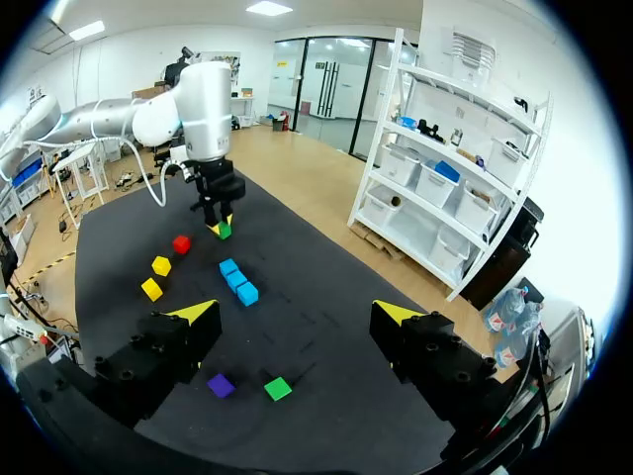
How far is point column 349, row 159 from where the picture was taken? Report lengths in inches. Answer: 127.3 inches.
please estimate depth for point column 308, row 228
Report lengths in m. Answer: 0.587 meters.
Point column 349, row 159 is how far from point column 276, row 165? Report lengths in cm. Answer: 129.3 centimeters.
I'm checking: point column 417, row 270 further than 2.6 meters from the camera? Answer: No.
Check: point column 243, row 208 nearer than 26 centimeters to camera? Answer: No.
